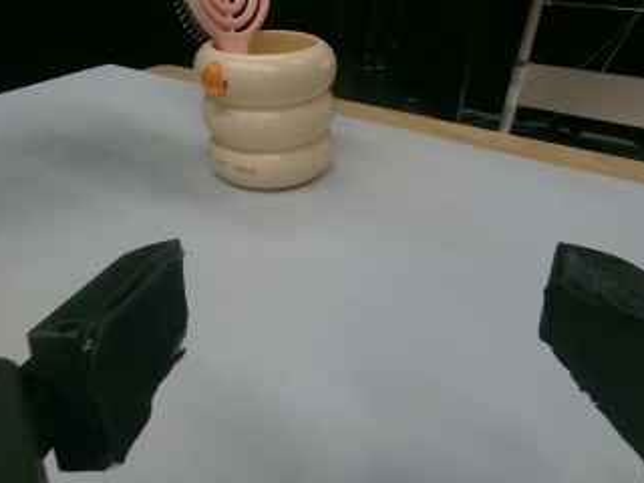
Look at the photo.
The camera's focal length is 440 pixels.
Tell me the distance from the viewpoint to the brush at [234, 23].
Its depth is about 29.8 cm.
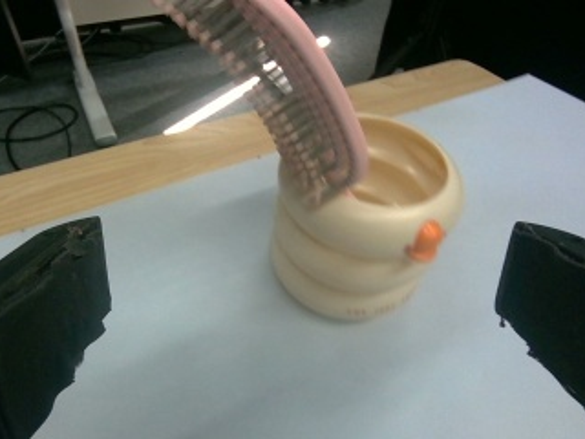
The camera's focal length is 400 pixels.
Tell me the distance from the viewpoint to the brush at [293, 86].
Its depth is about 14.7 cm.
